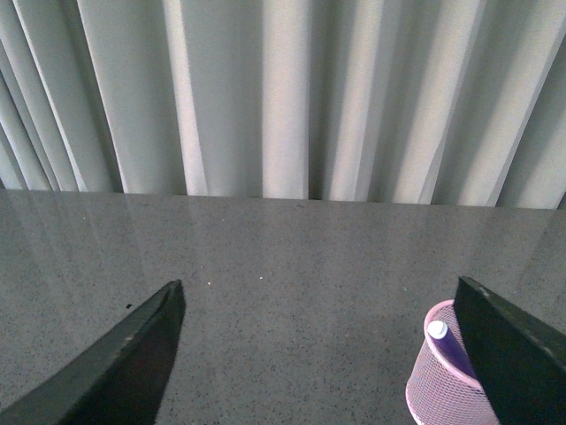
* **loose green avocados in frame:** no
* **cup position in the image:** (438, 385)
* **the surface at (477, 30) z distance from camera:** 501 millimeters
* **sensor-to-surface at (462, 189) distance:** 685 millimeters
